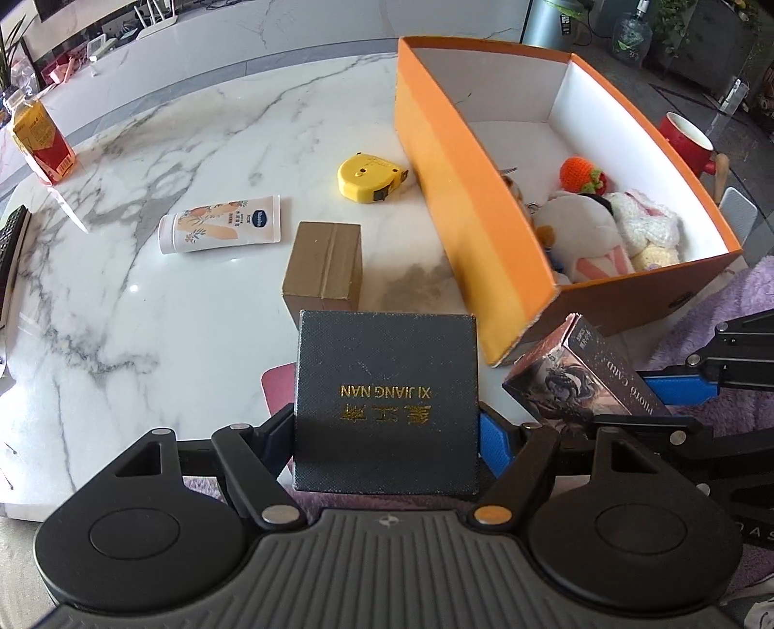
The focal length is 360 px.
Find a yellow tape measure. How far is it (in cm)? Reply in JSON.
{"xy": [370, 177], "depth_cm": 30.8}
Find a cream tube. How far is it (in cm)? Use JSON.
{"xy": [223, 225], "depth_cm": 28.3}
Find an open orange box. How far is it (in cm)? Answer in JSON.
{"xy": [465, 203], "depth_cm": 22.9}
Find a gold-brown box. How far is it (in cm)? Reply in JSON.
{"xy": [324, 266], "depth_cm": 22.0}
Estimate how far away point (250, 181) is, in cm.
33.2
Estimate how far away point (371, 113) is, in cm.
38.5
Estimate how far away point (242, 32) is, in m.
1.102
